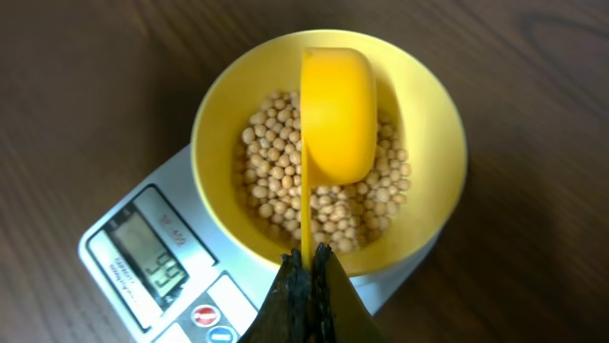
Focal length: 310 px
Q1. Would you need to add to the display's x-coordinate to reach the centre's x?
A1. yes

Q2. Would a gripper entering from the left border of the photo reach the display sooner than one entering from the right border?
A2. yes

